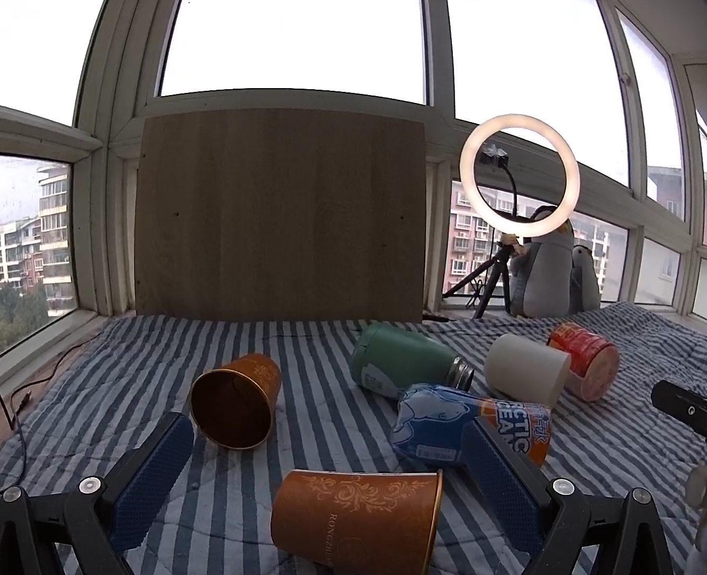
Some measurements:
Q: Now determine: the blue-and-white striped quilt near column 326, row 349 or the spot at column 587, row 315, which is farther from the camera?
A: The spot at column 587, row 315.
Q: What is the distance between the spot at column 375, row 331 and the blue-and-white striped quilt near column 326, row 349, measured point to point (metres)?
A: Approximately 0.135 m.
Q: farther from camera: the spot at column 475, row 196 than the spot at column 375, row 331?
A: Yep.
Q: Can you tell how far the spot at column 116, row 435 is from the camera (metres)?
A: Approximately 0.218 m.
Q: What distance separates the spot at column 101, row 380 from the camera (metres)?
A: Approximately 0.299 m.
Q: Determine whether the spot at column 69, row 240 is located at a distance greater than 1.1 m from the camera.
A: Nope.
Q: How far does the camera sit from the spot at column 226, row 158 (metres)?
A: Approximately 0.533 m.
